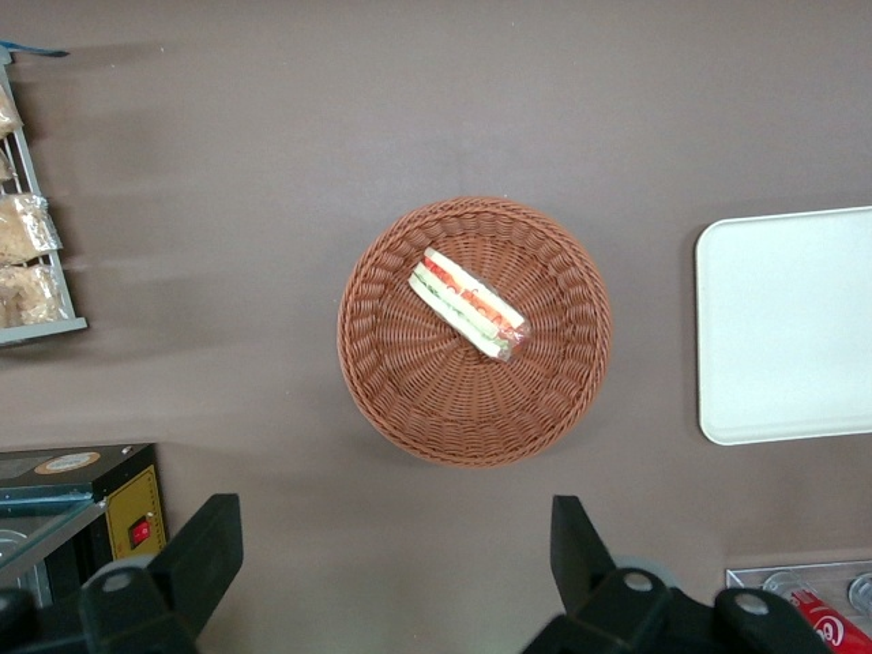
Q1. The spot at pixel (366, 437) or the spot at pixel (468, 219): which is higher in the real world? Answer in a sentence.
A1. Of the spot at pixel (366, 437) and the spot at pixel (468, 219), the spot at pixel (468, 219) is higher.

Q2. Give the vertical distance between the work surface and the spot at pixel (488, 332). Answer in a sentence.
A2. The spot at pixel (488, 332) is 4.9 inches above the work surface.

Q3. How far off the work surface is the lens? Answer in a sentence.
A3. The camera is 24.2 inches above the work surface.

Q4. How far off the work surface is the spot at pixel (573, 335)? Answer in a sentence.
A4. Relative to the work surface, the height of the spot at pixel (573, 335) is 1.0 inches.

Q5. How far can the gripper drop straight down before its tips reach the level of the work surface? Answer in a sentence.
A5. The tool tip's height over the work surface is 18.1 inches.

